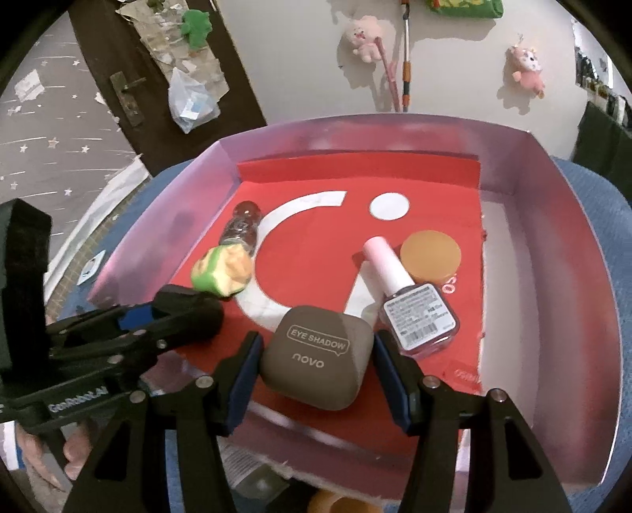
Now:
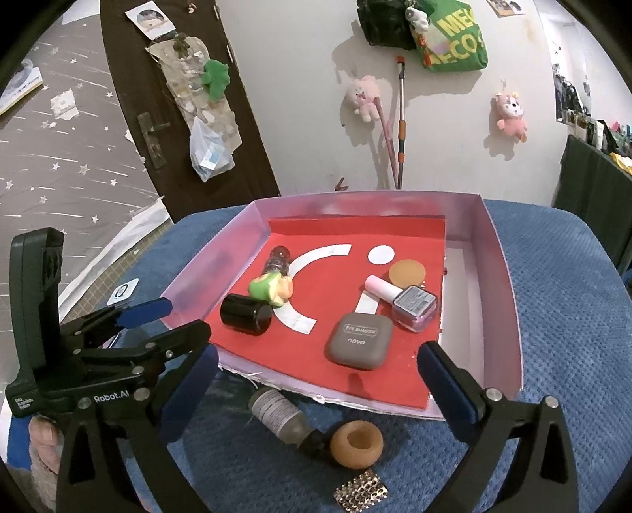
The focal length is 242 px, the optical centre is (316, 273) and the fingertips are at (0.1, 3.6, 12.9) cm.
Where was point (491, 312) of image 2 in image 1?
[550, 304]
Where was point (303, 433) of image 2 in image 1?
[272, 491]
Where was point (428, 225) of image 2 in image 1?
[456, 168]
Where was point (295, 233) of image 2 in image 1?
[271, 179]
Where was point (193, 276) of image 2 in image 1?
[143, 248]
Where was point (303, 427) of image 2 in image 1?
[271, 483]
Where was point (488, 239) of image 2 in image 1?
[544, 193]
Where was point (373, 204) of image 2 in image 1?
[378, 134]
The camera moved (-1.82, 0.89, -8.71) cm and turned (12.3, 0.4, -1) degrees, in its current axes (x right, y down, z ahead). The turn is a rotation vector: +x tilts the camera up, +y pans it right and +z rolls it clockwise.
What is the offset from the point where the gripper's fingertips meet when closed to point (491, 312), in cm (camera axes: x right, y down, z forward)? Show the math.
Same point in image 1: (550, 304)
Lens distortion: too large to triangulate
Depth by eye ≈ 16.2 cm
Right of the camera ≈ 14.7 cm
Down from the camera ≈ 3.3 cm
Offset = (right, down, depth) - fingertips = (14.7, 3.3, 16.2) - (0.1, 3.6, 12.9) = (14.6, -0.3, 3.3) cm
Between the fingers? no
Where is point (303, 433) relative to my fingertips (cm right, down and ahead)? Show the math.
Same point in image 1: (272, 491)
Lens distortion: too large to triangulate
Depth by eye ≈ 14.2 cm
Right of the camera ≈ -0.9 cm
Down from the camera ≈ 11.2 cm
Offset = (right, down, depth) - fingertips = (-0.9, 11.2, 14.2) - (0.1, 3.6, 12.9) = (-1.0, 7.6, 1.3) cm
Between the fingers? no
